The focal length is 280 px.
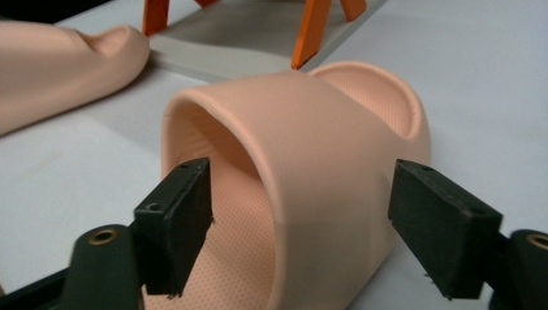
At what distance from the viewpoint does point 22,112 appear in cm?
26.3

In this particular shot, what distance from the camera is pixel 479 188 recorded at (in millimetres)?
154

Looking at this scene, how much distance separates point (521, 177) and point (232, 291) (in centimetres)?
16.4

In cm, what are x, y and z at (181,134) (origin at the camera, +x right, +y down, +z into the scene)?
(-4.3, -0.9, 13.0)

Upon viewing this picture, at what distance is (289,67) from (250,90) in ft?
0.52

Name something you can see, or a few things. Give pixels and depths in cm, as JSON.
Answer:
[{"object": "strap", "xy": [310, 147], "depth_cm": 9.7}]

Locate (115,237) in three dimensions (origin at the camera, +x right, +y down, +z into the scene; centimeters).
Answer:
(-3.5, 1.8, 6.2)

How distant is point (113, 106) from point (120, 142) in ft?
0.22

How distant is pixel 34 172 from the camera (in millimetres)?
224

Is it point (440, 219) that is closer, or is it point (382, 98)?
point (440, 219)

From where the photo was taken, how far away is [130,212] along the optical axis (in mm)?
179

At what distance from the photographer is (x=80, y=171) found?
216 millimetres

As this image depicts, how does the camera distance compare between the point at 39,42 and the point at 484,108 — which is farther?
the point at 39,42

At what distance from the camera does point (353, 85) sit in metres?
0.18

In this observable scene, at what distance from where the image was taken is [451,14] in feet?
1.00

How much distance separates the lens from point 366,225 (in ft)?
0.32

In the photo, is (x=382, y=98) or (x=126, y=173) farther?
(x=126, y=173)

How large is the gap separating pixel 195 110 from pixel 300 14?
0.27m
